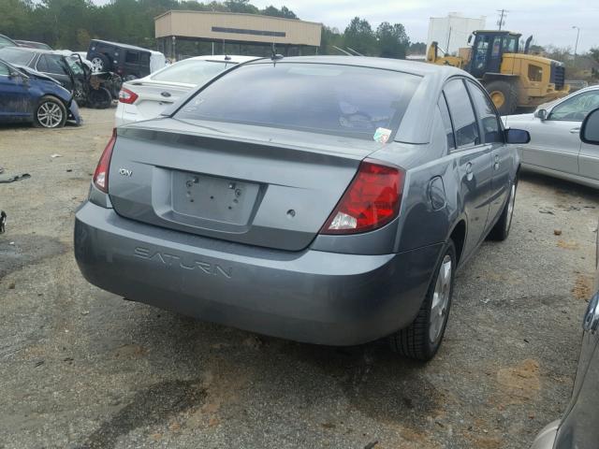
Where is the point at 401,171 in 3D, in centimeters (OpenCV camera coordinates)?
(44, -23, 247)

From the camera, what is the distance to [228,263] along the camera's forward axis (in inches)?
95.9

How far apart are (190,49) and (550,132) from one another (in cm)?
7112

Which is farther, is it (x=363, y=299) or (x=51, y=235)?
(x=51, y=235)

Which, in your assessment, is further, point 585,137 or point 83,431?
point 585,137

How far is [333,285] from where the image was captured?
7.63 ft

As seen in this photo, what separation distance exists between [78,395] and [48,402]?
0.13 metres

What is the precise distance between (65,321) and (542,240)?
4663 millimetres

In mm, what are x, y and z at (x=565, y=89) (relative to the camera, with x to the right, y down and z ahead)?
(10235, -5199, 21750)

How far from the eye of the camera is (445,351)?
11.0 feet

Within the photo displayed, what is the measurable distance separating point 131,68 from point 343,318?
24079 millimetres

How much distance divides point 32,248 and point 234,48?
64206 millimetres

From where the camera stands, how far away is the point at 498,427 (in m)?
2.62

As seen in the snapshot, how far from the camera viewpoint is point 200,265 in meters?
2.48

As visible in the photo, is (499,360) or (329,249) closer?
(329,249)

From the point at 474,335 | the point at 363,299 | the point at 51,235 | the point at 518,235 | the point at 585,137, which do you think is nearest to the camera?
the point at 363,299

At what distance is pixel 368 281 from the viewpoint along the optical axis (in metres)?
2.36

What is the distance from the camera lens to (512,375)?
3107 millimetres

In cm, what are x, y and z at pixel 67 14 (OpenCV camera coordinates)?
(-3147, -2855, 7688)

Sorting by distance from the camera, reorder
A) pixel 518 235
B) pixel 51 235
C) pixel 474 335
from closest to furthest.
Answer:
pixel 474 335 → pixel 51 235 → pixel 518 235

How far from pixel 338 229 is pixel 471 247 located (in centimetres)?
183

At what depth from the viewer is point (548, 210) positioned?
731cm

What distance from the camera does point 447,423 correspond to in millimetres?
2633
